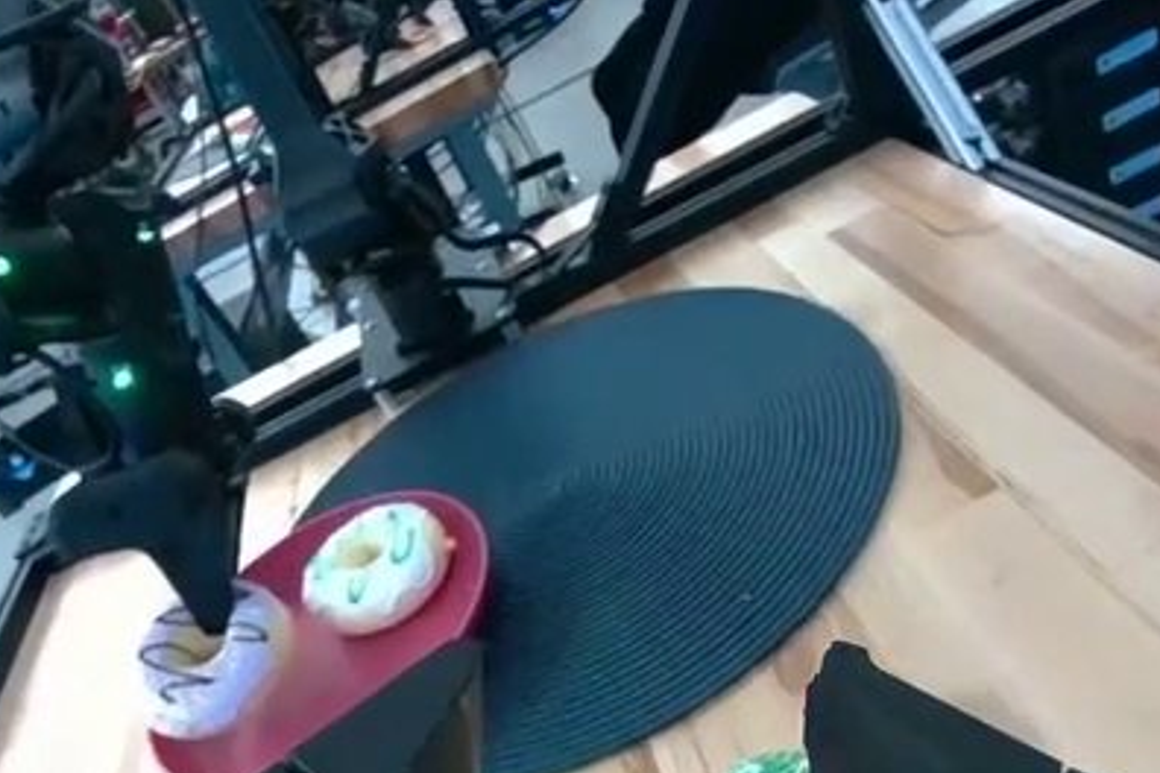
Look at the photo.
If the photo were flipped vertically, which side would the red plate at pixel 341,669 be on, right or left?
Left.
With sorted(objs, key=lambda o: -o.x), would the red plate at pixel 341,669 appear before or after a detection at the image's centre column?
After.
